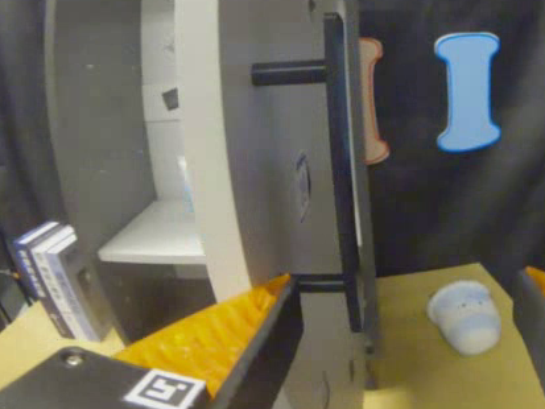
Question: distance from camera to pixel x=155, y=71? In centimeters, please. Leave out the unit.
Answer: 76.0

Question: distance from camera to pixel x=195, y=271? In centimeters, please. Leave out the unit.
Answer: 86.2

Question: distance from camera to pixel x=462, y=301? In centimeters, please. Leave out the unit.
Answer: 74.9

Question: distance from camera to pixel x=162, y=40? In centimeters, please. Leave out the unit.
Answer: 74.4

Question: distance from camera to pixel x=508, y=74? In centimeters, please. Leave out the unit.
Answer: 83.6

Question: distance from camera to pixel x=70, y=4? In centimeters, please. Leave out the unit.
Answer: 46.8

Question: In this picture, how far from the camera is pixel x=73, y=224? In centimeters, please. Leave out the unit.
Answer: 53.3

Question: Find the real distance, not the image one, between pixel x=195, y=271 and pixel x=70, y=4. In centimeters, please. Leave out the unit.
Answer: 59.1

